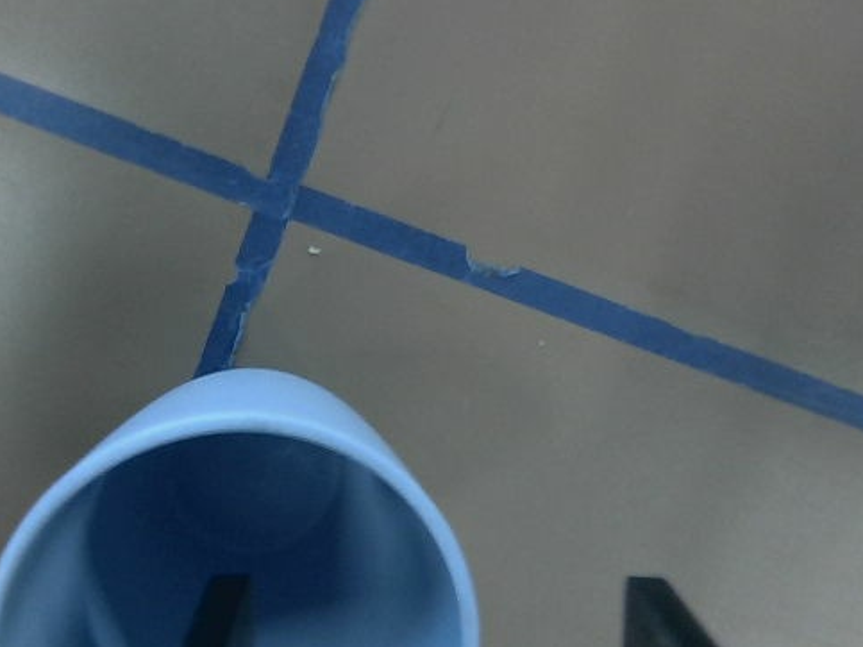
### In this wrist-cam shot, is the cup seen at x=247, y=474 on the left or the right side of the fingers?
left

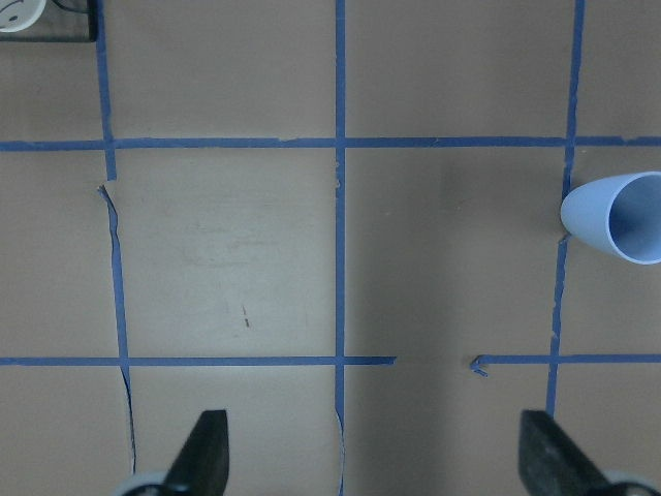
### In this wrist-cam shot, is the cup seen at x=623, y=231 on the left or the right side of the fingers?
right

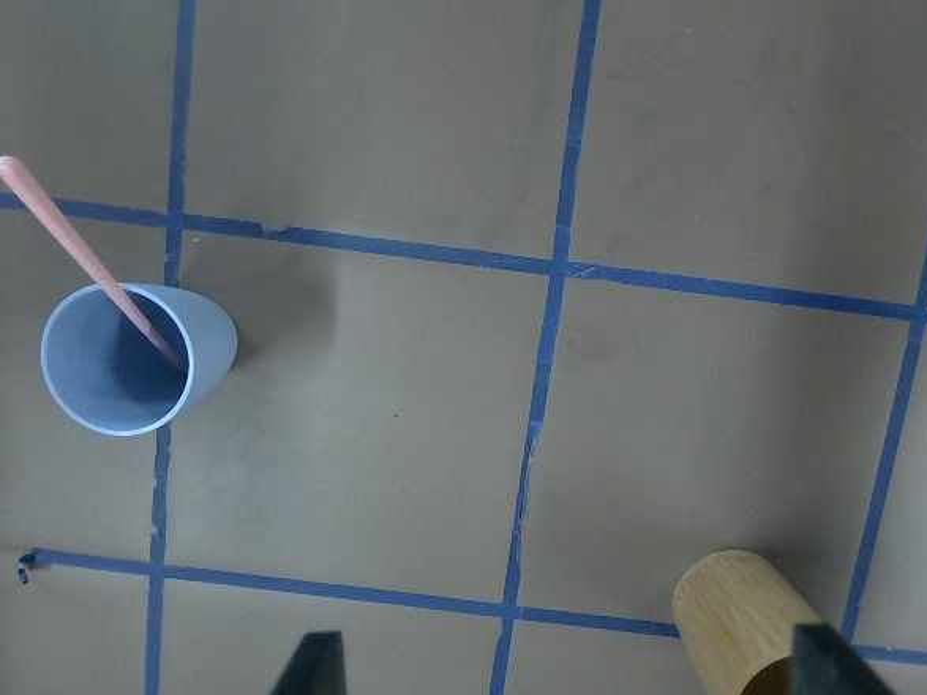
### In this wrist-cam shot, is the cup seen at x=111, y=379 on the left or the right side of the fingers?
left

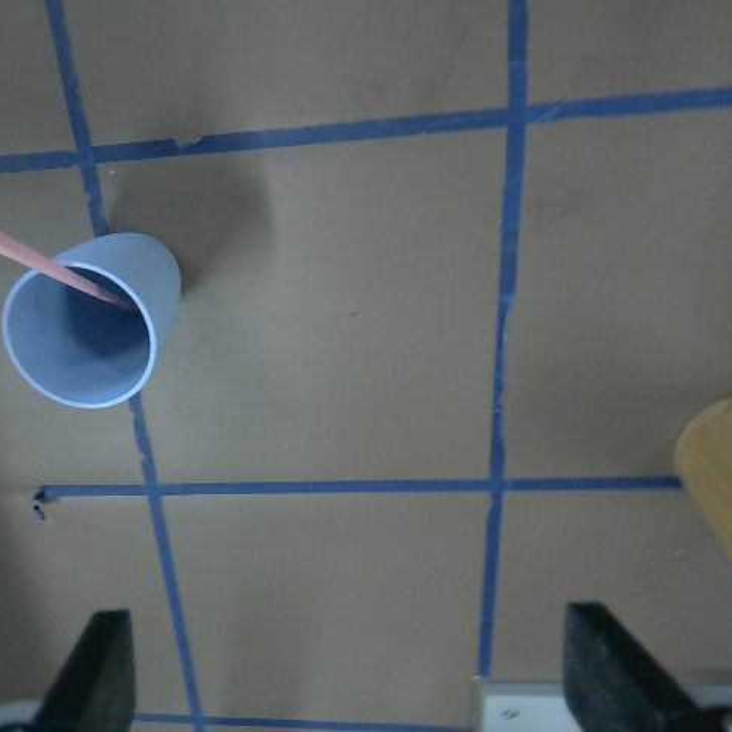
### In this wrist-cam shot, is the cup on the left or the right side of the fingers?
left

